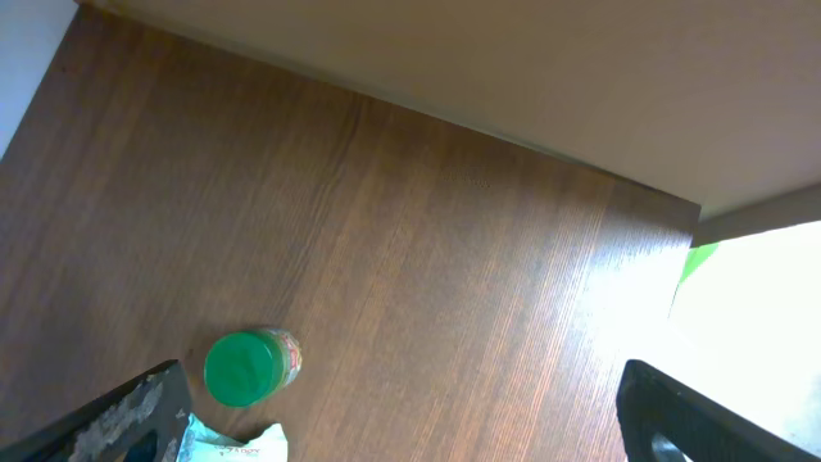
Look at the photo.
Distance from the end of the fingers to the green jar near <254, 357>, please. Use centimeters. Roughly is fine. 32
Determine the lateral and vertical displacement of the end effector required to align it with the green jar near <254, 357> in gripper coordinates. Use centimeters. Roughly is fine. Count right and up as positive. -14, -19
